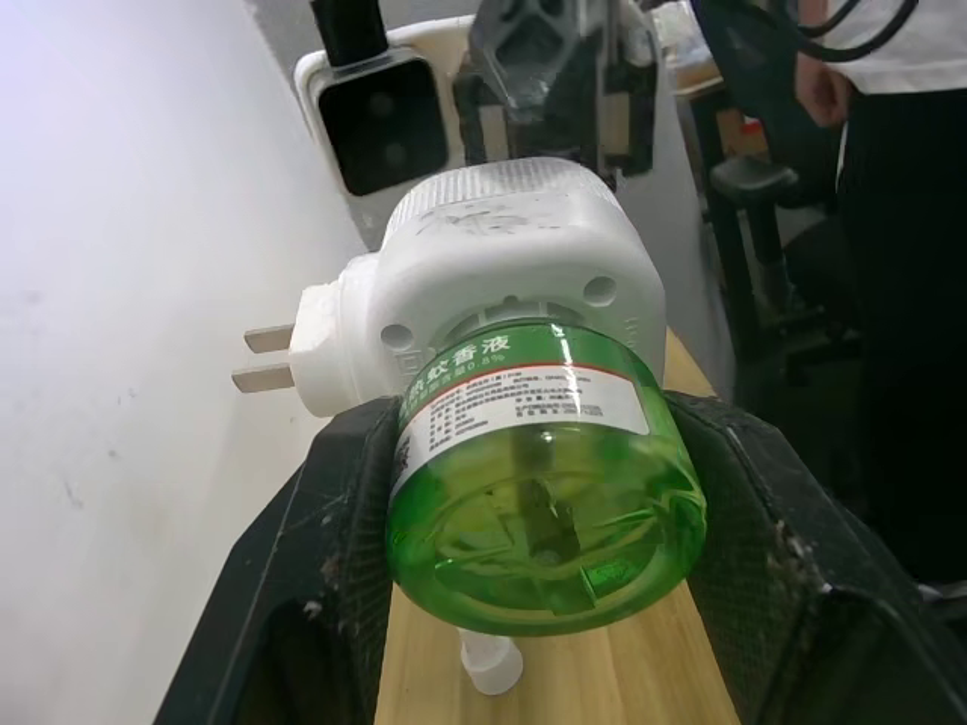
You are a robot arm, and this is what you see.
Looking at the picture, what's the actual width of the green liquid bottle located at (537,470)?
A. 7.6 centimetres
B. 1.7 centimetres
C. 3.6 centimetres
C
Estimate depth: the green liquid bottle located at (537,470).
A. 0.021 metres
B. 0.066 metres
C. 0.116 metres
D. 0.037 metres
B
